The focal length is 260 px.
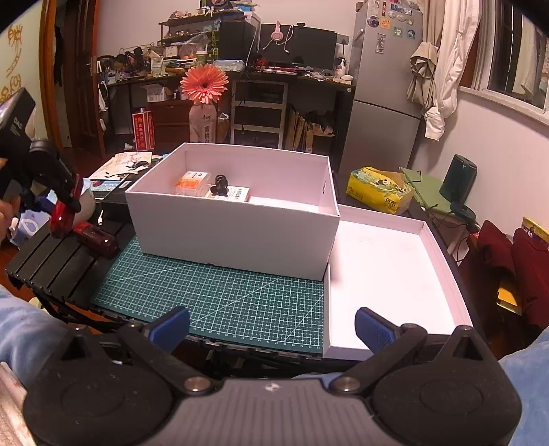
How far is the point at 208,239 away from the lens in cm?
33.9

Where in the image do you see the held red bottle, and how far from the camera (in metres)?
(62, 218), 0.249 metres

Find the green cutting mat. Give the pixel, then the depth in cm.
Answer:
[220,298], 32.7 cm

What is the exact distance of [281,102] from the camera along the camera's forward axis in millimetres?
1801

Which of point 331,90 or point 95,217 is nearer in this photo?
point 95,217

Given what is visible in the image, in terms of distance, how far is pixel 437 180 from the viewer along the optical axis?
1224 millimetres

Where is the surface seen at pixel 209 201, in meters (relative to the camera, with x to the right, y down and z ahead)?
(-0.076, -0.057, 0.299)

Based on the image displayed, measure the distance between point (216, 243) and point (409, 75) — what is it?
5.570 ft

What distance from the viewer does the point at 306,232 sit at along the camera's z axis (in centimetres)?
31.3

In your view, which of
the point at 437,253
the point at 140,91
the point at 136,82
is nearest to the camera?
the point at 437,253

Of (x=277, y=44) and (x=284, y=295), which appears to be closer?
(x=284, y=295)

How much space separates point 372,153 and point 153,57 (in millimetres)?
2016

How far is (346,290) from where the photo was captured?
1.160 feet

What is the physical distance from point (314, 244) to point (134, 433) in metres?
0.303

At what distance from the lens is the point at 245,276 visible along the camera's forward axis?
36.0 centimetres

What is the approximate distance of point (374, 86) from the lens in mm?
1305

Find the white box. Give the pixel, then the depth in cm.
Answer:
(233, 233), 32.7 cm

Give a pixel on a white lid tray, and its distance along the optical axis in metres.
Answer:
[388, 274], 0.382 metres

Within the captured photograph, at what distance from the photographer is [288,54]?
1575mm

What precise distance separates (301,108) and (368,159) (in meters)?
0.759

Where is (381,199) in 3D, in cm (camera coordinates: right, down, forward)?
(23.7, -10.8, 51.5)
